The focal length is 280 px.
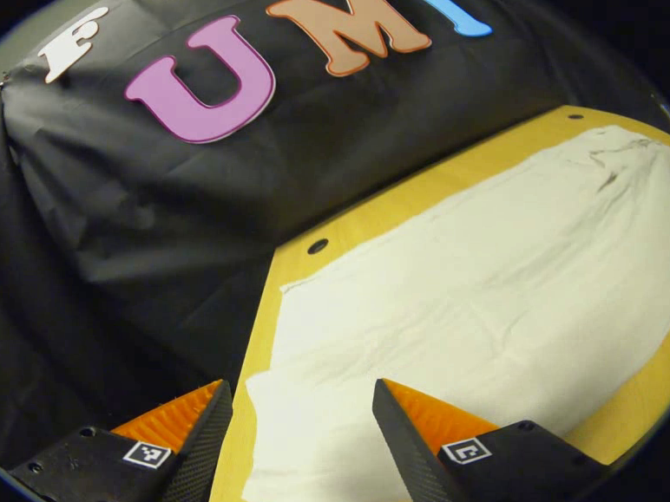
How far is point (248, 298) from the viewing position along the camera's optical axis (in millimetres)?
698

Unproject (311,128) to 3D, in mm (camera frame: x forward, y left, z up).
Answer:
(559, 45, 307)

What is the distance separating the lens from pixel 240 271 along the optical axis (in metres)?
0.673

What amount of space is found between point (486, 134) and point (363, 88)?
368 millimetres

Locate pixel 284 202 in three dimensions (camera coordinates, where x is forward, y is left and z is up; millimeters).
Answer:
(640, 118, 132)

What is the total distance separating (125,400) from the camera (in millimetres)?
422

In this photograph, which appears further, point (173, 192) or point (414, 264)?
point (173, 192)

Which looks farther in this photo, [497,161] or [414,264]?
[497,161]

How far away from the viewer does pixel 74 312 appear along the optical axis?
422 mm

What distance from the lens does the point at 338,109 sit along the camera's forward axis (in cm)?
54.7

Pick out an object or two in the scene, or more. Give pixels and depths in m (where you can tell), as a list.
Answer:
- trousers (483, 298): 0.241 m
- table (639, 402)
- black cloth wall (75, 281): 0.472 m

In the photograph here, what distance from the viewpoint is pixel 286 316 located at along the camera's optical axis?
412 mm

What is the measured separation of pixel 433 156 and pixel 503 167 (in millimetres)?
217

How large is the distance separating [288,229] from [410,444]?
2.122 ft

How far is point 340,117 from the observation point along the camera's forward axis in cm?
55.8

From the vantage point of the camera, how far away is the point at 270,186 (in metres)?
0.608

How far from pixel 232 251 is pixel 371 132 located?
46.9cm

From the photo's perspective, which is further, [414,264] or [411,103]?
[411,103]
